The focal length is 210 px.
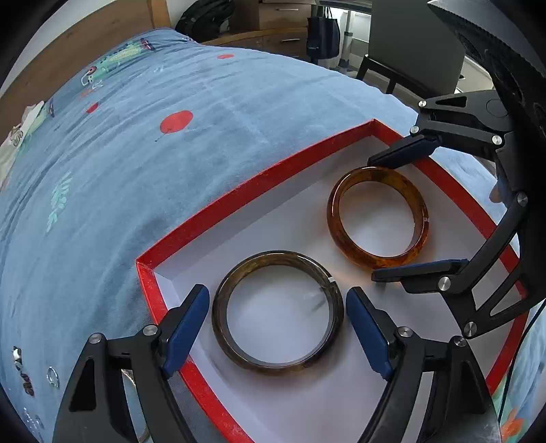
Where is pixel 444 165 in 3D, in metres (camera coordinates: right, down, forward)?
(0.181, -0.072, 0.166)

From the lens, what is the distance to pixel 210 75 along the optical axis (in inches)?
10.94

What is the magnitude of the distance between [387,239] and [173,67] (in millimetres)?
550

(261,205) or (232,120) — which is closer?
(261,205)

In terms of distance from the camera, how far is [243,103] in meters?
0.212

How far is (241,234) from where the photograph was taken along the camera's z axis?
0.134 meters

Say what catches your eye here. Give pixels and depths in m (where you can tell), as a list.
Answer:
- red box [259, 184]: 0.122 m
- blue bed [143, 164]: 0.174 m
- dark bangle [277, 314]

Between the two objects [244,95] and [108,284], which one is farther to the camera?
[244,95]

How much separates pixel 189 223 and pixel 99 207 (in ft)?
0.449

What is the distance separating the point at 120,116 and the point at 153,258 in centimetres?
30.7

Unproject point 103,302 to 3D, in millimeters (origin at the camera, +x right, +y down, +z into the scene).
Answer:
(-131, 53, 112)

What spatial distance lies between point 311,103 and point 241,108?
3.16 inches

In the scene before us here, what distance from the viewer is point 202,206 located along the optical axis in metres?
0.146

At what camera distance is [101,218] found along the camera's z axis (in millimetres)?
146

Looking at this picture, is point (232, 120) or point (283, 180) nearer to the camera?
point (283, 180)

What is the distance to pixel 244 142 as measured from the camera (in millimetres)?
174

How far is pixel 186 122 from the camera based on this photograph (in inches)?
7.96

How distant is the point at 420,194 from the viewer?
0.126 meters
